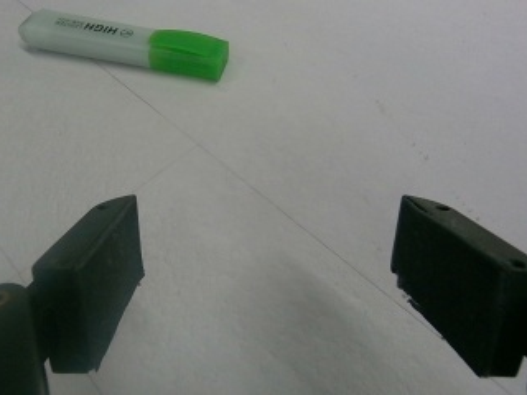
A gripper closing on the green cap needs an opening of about 24 millimeters.
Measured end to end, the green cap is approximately 41 millimeters.
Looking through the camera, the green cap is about 189 millimeters away.
